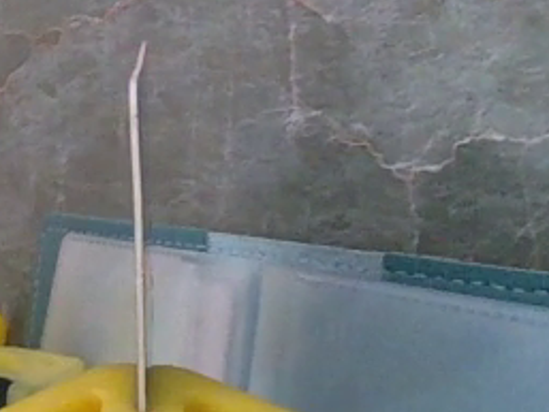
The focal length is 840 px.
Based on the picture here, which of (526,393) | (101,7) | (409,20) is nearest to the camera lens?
(526,393)

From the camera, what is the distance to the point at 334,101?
158 millimetres

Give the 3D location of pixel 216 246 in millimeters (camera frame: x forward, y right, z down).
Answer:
(169, -12, 8)

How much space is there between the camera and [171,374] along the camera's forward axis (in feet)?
0.30

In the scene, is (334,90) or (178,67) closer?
(334,90)

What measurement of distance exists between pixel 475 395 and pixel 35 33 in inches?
5.89

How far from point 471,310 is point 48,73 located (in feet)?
0.43

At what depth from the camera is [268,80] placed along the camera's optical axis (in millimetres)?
168

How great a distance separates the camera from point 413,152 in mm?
147

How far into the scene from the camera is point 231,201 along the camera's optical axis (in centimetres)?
17.2

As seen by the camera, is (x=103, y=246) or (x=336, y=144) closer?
(x=336, y=144)

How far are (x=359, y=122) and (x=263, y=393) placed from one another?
2.02 inches

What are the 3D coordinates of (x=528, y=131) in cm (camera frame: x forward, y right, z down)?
(13.5, 3.9, -1.2)

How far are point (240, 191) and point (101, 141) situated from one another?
47mm

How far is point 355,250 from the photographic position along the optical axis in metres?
0.15

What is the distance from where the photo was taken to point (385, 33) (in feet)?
0.50

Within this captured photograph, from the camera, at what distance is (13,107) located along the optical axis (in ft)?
0.74

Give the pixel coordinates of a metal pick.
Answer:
(139, 208)
